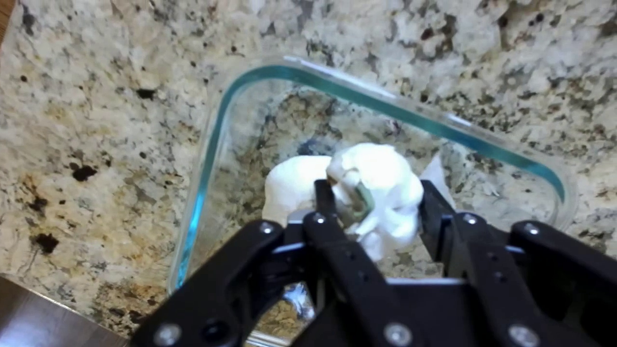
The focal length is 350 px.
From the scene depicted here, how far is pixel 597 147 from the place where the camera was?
0.670 ft

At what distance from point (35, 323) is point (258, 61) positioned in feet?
7.54

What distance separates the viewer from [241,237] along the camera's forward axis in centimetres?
11.4

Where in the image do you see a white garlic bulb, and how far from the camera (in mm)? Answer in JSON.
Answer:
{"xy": [388, 183], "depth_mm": 145}

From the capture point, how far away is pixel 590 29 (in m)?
0.17

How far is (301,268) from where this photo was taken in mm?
121

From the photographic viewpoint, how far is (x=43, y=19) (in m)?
0.19

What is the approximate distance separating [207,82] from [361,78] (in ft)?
0.28

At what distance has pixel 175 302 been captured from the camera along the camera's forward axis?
86 millimetres

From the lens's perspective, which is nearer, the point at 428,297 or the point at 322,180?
the point at 428,297

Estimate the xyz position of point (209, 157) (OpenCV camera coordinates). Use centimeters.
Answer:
(-4.7, -0.8, 16.4)

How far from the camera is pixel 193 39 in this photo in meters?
0.19

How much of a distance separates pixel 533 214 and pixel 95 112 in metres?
0.28

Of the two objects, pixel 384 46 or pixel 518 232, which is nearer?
pixel 518 232

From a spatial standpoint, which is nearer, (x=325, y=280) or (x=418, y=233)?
(x=325, y=280)

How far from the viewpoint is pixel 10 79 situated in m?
0.21

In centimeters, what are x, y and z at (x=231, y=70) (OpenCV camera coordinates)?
(-4.4, -5.8, 19.5)
